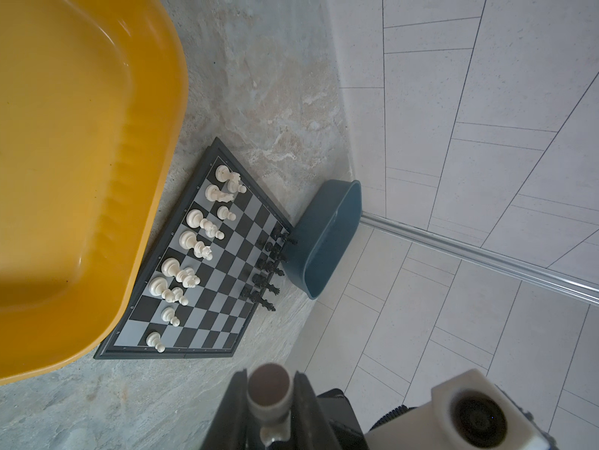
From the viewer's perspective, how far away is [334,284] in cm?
86.2

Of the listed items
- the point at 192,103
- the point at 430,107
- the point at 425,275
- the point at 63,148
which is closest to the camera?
the point at 63,148

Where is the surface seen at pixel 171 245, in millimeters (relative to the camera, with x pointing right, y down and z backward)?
(-142, 22, -260)

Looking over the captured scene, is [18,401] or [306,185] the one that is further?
[306,185]

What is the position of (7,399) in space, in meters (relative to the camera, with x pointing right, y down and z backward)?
(-0.259, 0.144, -0.178)

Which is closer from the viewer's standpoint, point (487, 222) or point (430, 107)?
point (430, 107)

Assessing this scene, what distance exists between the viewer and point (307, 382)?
84 mm

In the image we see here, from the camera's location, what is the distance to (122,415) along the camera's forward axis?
28.7cm

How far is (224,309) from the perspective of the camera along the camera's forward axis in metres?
0.372

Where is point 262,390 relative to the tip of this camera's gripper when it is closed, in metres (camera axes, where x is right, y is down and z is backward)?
(0.003, -0.007, 0.014)

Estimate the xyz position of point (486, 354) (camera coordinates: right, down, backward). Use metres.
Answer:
(0.465, 0.308, -0.691)

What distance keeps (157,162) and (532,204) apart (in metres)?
0.695

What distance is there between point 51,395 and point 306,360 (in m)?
0.677

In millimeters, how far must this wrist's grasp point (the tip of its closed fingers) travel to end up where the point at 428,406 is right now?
111

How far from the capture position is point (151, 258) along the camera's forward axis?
0.790 feet

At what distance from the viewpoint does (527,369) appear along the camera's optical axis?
663 millimetres

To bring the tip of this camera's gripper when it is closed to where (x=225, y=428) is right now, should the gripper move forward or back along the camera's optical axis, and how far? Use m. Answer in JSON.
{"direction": "back", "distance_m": 0.030}

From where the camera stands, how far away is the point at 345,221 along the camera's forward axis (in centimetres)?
66.3

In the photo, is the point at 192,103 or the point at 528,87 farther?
the point at 528,87

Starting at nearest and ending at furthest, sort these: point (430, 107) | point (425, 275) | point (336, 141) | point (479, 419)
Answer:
point (479, 419), point (430, 107), point (336, 141), point (425, 275)

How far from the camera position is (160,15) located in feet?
0.510

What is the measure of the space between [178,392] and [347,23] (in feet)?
2.044

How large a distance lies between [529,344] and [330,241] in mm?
533

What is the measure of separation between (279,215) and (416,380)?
0.597 meters

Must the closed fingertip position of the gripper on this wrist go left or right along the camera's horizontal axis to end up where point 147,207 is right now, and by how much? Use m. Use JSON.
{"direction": "left", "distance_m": 0.105}

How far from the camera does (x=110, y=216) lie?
198 mm

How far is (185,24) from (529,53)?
0.428m
